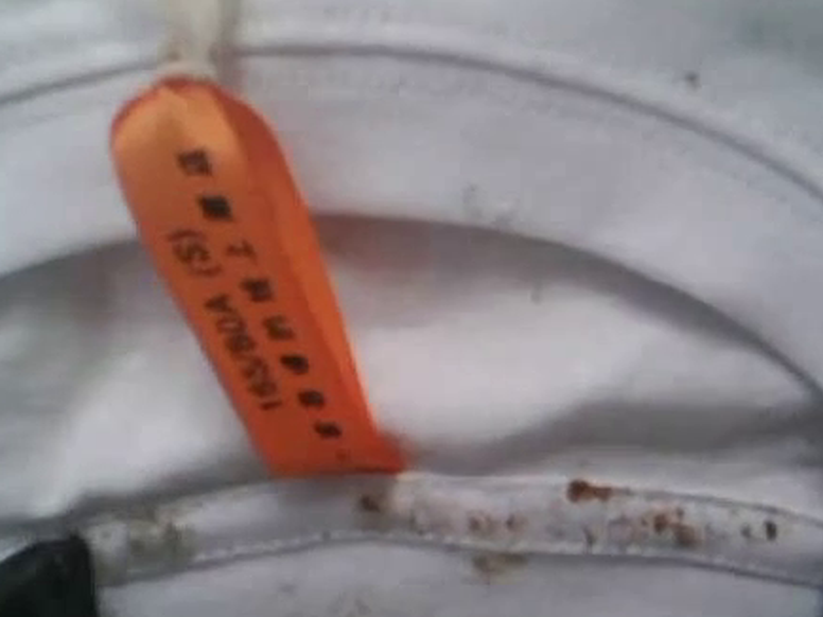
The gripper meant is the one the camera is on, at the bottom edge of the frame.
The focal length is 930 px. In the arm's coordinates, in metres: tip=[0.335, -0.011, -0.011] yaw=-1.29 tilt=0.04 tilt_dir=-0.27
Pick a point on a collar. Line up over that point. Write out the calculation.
Collar: pixel (612, 595)
Where the gripper would land: (468, 608)
Gap right in the image ~ 0.018 m
Gap up in the image ~ 0.002 m
Image right, in the arm's axes = (cos(yaw), sin(yaw)) = (cos(-1.29), sin(-1.29)) = (0.277, -0.961)
Image up, in the arm's axes = (-sin(yaw), cos(yaw)) = (0.961, 0.277)
Move = gap right * image right + gap up * image up = 0.018 * (0.277, -0.961) + 0.002 * (0.961, 0.277) = (0.007, -0.017) m
Target = tip + move = (0.335, -0.011) + (0.007, -0.017) = (0.342, -0.028) m
Length of the move = sqrt(0.007**2 + (-0.017)**2) = 0.018 m
Lined up already (within 0.02 m)? 0.018 < 0.02, so yes
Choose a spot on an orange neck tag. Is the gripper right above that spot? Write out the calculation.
Orange neck tag: pixel (254, 311)
Where the gripper would land: (468, 608)
Gap right in the image ~ -0.023 m
Gap up in the image ~ 0.043 m
Image right, in the arm's axes = (cos(yaw), sin(yaw)) = (cos(-1.29), sin(-1.29)) = (0.277, -0.961)
Image up, in the arm's axes = (-sin(yaw), cos(yaw)) = (0.961, 0.277)
Move = gap right * image right + gap up * image up = -0.023 * (0.277, -0.961) + 0.043 * (0.961, 0.277) = (0.035, 0.034) m
Target = tip + move = (0.335, -0.011) + (0.035, 0.034) = (0.370, 0.023) m
Length of the move = sqrt(0.035**2 + 0.034**2) = 0.049 m
Lined up (within 0.02 m)? 0.049 >= 0.02, so no
